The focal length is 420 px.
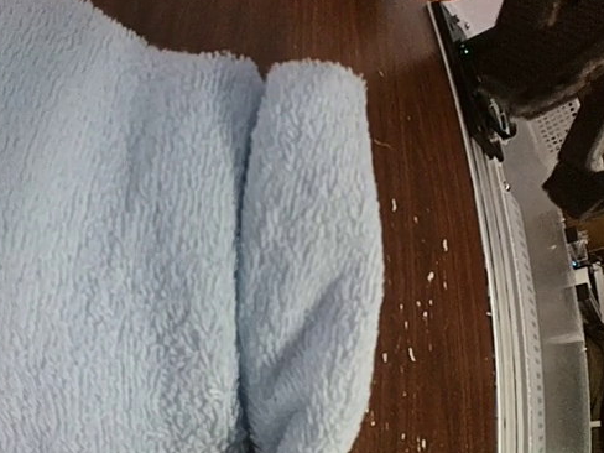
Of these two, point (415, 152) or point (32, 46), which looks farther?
point (415, 152)

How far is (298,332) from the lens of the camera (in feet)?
0.277

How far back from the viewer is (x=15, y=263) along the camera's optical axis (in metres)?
0.061

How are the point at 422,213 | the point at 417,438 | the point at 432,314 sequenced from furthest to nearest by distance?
1. the point at 422,213
2. the point at 432,314
3. the point at 417,438

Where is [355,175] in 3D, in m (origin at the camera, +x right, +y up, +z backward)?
(0.012, 0.011, -0.090)

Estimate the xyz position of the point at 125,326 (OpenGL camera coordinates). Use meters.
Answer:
(-0.034, -0.019, -0.073)

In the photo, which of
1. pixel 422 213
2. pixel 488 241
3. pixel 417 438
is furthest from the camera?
pixel 488 241

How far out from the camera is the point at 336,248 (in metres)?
0.088

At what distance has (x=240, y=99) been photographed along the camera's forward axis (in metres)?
0.097

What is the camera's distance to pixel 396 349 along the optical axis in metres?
0.160

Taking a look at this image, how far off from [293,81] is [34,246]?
0.064 m

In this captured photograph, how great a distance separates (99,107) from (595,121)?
0.137 m

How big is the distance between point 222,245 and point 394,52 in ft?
0.747

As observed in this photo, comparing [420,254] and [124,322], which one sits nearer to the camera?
[124,322]

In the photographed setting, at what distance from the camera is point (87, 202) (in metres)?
0.075

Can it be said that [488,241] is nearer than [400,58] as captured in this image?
No

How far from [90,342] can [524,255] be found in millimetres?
379

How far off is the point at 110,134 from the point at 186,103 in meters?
0.018

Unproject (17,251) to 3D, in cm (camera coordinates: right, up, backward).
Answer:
(-5.0, -0.4, -6.2)

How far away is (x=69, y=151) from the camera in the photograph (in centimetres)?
7.4

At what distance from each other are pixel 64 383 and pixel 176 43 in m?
0.105

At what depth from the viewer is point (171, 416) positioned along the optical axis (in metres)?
0.073

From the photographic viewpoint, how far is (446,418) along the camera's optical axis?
6.95 inches
